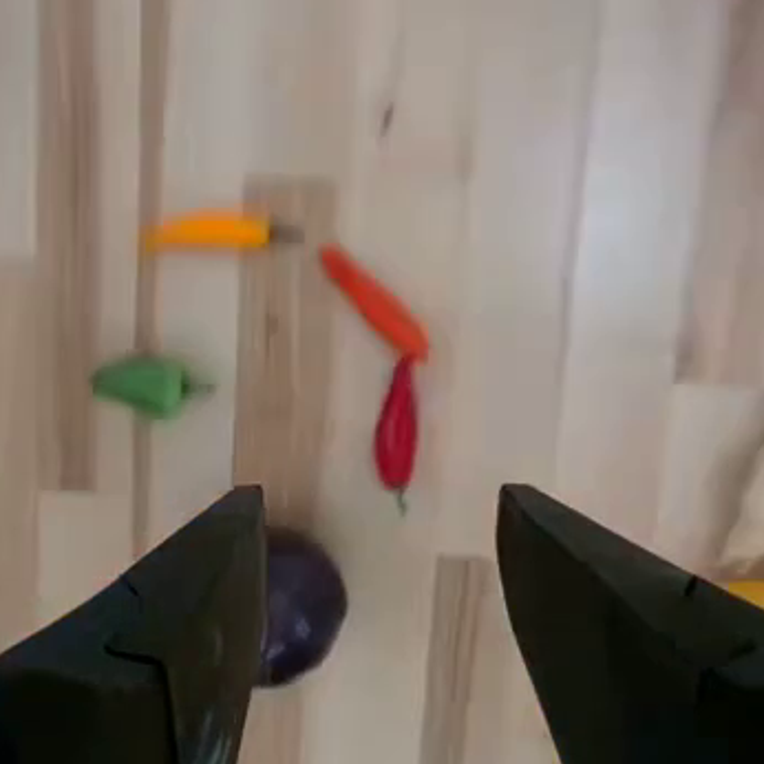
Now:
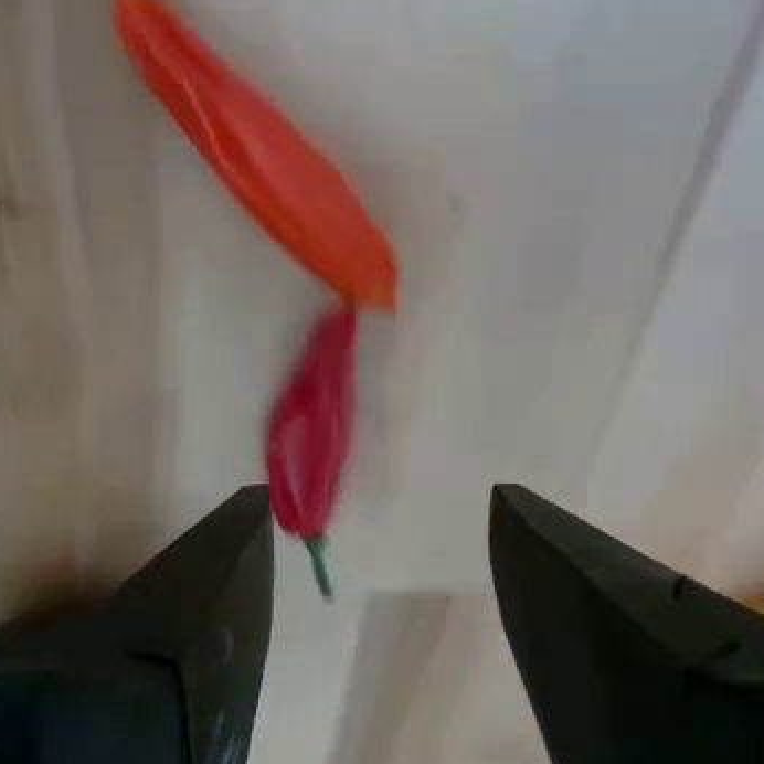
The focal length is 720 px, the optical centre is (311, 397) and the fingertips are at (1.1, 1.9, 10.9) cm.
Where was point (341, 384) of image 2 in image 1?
[408, 402]
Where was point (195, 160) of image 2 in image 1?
[347, 303]
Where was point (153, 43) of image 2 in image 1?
[332, 264]
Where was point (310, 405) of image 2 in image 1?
[393, 409]
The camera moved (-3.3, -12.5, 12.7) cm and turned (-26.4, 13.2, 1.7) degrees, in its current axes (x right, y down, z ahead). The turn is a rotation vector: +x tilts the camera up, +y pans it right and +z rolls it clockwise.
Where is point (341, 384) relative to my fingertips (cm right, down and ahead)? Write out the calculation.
In image 1: (408, 402)
Lens distortion: small
With the camera's turn undone = (408, 402) rotated by (26.4, -13.2, -1.7) degrees = (234, 44)
Parallax in y = 44 - 384 = -340 px
Pixels from centre = 44 - 397 = -353 px
Depth = (focal length × move down - pixels from centre × move ahead) / parallax = (720 × (-12.5) - (-353) × 12.7) / (-340) = (-9000 - (-4483.1)) / (-340) = -4516.9 / (-340) = 13.3 cm
Right of the camera = (x - centre x) × depth / focal length = (341 - 311) × 13.3 / 720 = 0.6 cm
Down from the camera = (y - centre y) × depth / focal length = (384 - 397) × 13.3 / 720 = -0.2 cm
From the fingertips = (right, down, depth) - fingertips = (0.6, -0.2, 13.3) - (1.1, 1.9, 10.9) = (-0.5, -2.1, 2.4) cm
Is that point where the fingertips would close? no
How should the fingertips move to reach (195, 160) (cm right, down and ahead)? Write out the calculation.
In image 1: (347, 303)
Lens distortion: small
With the camera's turn undone = (347, 303) rotated by (26.4, -13.2, -1.7) degrees = (158, -91)
Parallax in y = -91 - 160 = -251 px
Pixels from centre = -91 - 397 = -488 px
Depth = (focal length × move down - pixels from centre × move ahead) / parallax = (720 × (-12.5) - (-488) × 12.7) / (-251) = (-9000 - (-6197.6)) / (-251) = -2802.4 / (-251) = 11.2 cm
Right of the camera = (x - centre x) × depth / focal length = (195 - 311) × 11.2 / 720 = -1.8 cm
Down from the camera = (y - centre y) × depth / focal length = (160 - 397) × 11.2 / 720 = -3.7 cm
From the fingertips = (right, down, depth) - fingertips = (-1.8, -3.7, 11.2) - (1.1, 1.9, 10.9) = (-2.9, -5.6, 0.3) cm
Is that point where the fingertips would close? no
